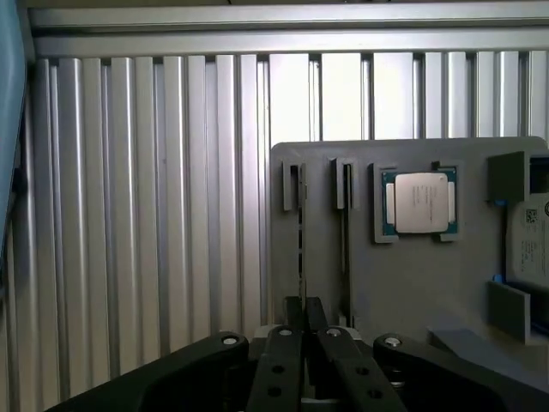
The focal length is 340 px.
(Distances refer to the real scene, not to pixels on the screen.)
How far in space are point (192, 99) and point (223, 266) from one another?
0.130 metres

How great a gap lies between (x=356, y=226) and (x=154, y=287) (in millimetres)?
160

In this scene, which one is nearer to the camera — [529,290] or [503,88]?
[529,290]

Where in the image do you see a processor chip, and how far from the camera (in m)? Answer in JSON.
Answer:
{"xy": [419, 202], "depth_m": 0.236}

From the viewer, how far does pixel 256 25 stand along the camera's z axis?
256 mm

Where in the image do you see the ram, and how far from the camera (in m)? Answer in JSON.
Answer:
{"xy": [300, 249], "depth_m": 0.251}

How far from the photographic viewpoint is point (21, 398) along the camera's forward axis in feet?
0.851

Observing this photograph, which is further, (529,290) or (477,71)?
(477,71)

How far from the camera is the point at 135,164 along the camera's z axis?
25.9 centimetres

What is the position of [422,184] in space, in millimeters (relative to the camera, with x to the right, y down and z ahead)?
(104, -18, 236)

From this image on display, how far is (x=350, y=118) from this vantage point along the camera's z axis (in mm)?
257

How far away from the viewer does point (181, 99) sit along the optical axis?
0.848 feet

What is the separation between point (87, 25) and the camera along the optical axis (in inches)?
10.02

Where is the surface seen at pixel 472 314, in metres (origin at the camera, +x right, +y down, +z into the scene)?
(0.149, 0.079, 0.251)

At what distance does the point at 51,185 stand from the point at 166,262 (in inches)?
4.23

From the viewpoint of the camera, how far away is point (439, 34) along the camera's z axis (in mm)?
257

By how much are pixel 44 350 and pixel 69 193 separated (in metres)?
0.124

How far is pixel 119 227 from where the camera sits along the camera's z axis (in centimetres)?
25.9

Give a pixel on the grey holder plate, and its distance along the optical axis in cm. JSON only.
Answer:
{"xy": [403, 283], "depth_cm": 25.1}
